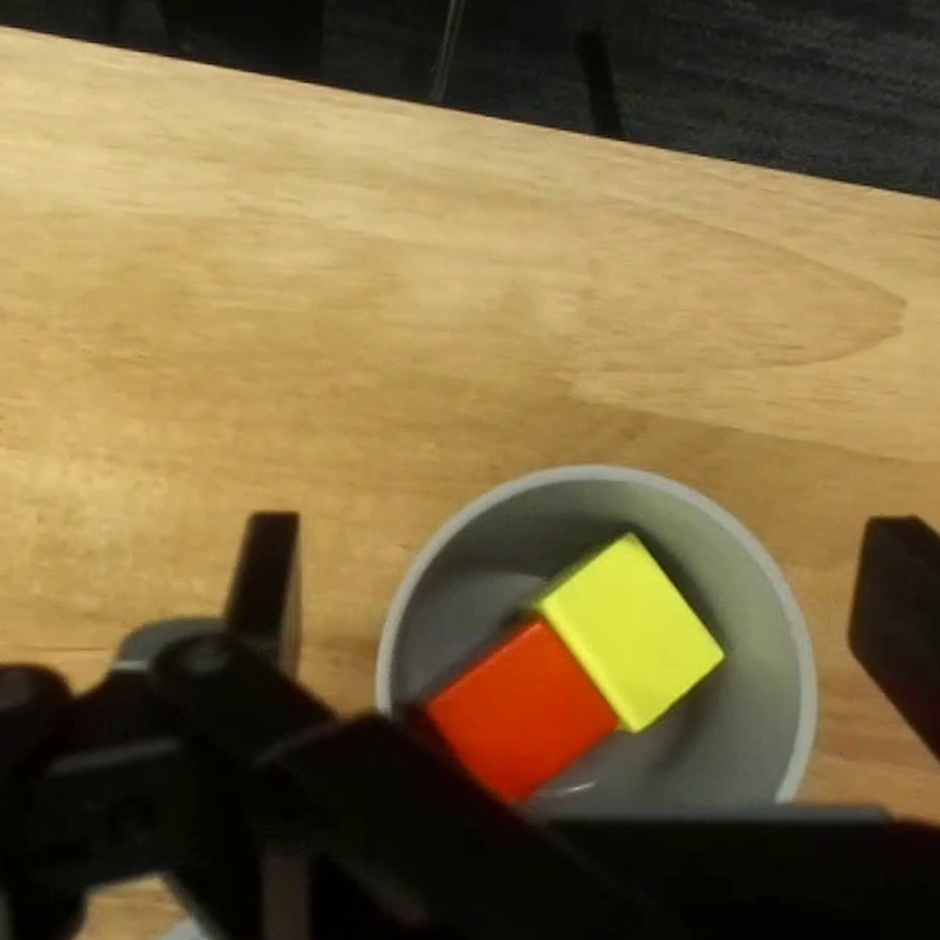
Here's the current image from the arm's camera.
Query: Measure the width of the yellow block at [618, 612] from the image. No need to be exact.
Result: Roughly 26 millimeters
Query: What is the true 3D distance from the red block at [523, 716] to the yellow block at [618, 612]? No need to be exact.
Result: Roughly 30 millimeters
